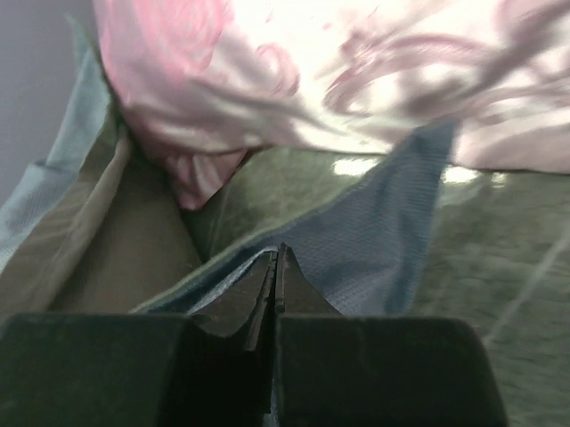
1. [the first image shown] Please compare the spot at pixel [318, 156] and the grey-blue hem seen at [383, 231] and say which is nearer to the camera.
Looking at the spot at pixel [318, 156] and the grey-blue hem seen at [383, 231], the camera sits closer to the grey-blue hem seen at [383, 231].
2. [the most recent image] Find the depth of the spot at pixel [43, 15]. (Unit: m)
The scene depth at the spot at pixel [43, 15] is 0.580 meters.
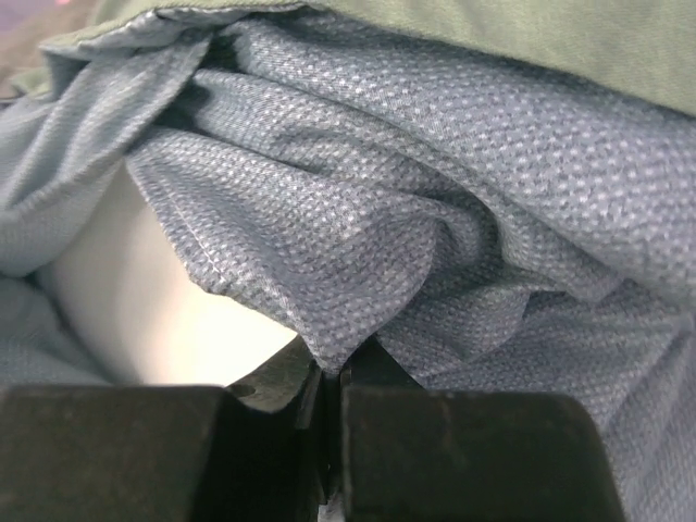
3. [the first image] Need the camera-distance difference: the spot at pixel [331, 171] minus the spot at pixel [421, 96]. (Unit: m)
Depth-wise, the spot at pixel [331, 171] exceeds the spot at pixel [421, 96] by 0.120 meters.
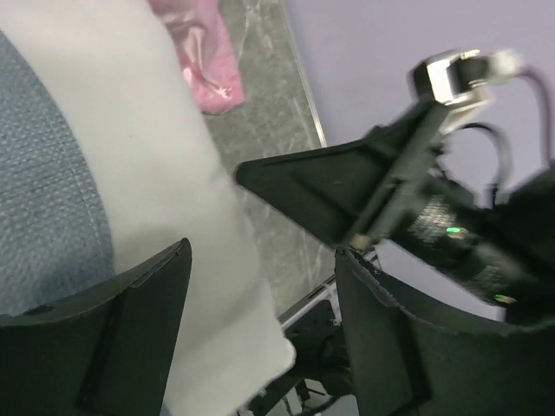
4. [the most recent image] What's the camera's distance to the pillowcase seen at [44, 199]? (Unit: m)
The pillowcase seen at [44, 199] has a depth from the camera of 0.132 meters.
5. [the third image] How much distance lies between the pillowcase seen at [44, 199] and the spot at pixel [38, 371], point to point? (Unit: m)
In the real scene, the pillowcase seen at [44, 199] and the spot at pixel [38, 371] are separated by 0.096 meters, point to point.
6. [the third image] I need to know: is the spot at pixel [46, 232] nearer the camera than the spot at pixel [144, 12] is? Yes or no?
yes
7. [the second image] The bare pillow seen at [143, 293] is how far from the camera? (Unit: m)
The distance from the camera to the bare pillow seen at [143, 293] is 0.196 meters.
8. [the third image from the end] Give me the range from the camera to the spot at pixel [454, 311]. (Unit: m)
The spot at pixel [454, 311] has a depth from the camera of 0.244 meters.
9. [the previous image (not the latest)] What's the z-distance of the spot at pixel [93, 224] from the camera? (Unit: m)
In camera coordinates, the spot at pixel [93, 224] has a depth of 0.210 meters.
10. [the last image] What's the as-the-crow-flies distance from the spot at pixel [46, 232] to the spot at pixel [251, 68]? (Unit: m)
As the crow flies, the spot at pixel [46, 232] to the spot at pixel [251, 68] is 0.454 meters.
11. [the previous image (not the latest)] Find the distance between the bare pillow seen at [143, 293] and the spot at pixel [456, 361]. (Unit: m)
Going straight from the bare pillow seen at [143, 293] to the spot at pixel [456, 361] covers 0.147 meters.
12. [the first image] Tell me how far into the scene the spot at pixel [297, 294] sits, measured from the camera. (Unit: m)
The estimated depth of the spot at pixel [297, 294] from the camera is 0.092 meters.
